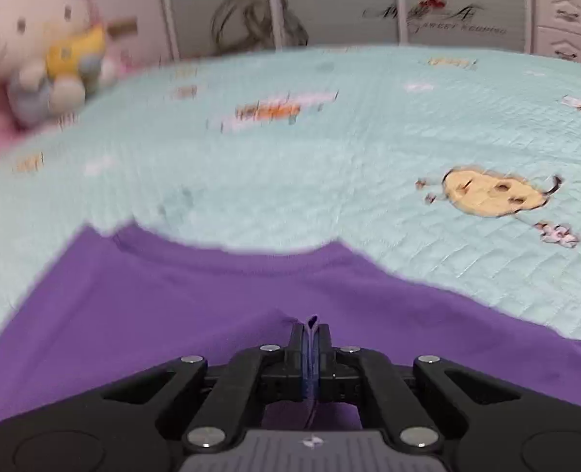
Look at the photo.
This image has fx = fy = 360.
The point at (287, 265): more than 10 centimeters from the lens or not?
Yes
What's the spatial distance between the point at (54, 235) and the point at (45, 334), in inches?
They're about 6.1 inches apart.
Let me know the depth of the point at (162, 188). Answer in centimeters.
Depth: 34.6 centimeters.
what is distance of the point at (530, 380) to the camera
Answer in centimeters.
12.7 centimeters from the camera.
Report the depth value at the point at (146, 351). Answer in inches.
7.0 inches.
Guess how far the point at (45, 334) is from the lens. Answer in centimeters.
The depth is 19.4 centimeters.
